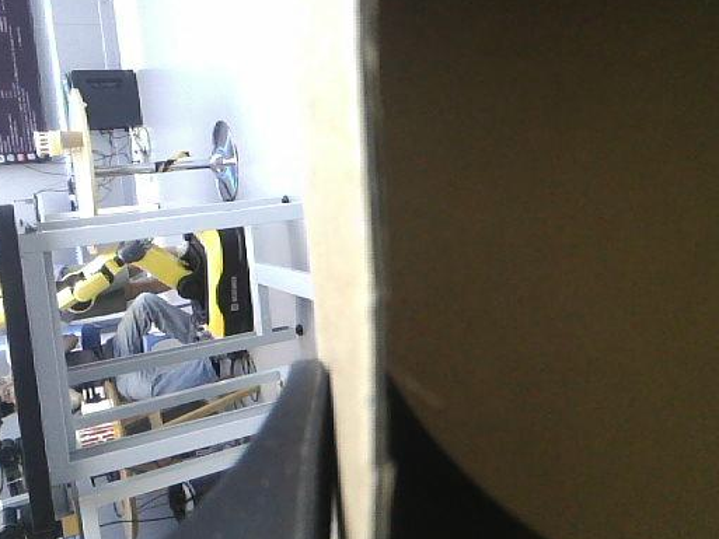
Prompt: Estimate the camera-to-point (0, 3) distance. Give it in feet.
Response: 15.2 ft.

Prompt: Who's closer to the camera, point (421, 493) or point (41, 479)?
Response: Point (421, 493).

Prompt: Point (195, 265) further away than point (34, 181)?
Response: No.

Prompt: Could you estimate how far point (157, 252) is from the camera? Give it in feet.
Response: 12.2 ft.

